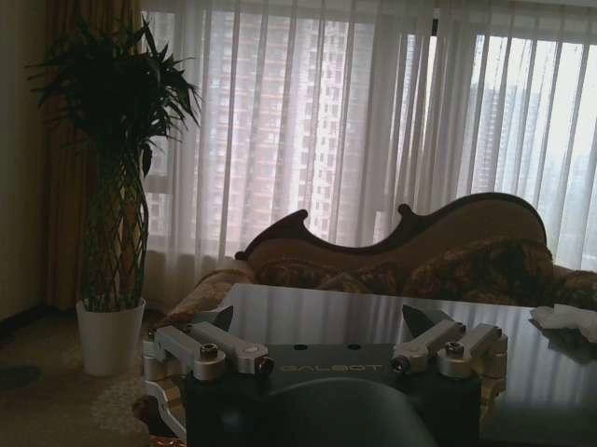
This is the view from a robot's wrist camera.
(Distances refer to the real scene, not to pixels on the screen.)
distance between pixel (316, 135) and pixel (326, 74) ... 1.3 ft
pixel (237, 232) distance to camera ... 8.4 ft
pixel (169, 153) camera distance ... 8.3 ft
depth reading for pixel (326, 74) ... 8.1 ft
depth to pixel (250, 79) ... 8.1 ft
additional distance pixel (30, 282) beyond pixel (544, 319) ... 5.5 ft
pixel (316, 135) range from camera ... 8.2 ft
